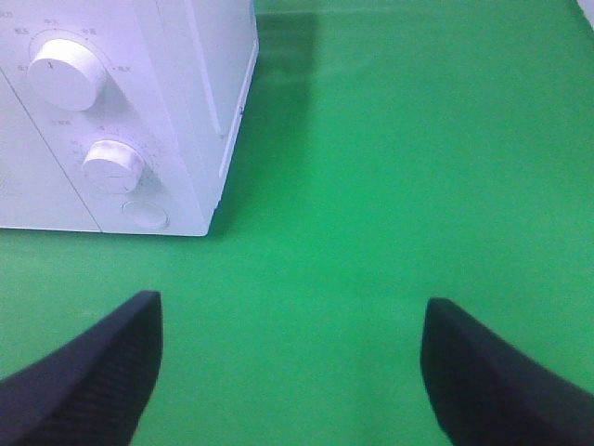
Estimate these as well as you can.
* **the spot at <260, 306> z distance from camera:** 36.2 centimeters
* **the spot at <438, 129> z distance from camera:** 47.9 centimeters
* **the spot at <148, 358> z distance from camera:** 10.5 centimeters
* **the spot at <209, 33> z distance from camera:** 36.7 centimeters
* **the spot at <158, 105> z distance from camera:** 28.7 centimeters
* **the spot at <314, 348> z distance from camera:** 33.8 centimeters
